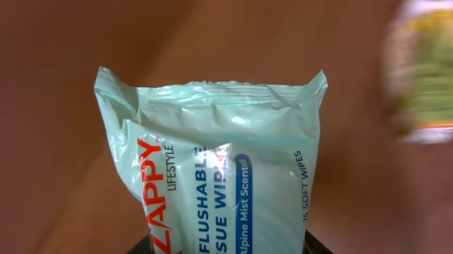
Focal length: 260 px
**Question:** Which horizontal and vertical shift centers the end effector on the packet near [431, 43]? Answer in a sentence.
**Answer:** Correction is 16.7 cm right and 5.8 cm up.

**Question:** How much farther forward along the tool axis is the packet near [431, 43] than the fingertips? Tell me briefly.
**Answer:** 16.1 cm along the approach axis.

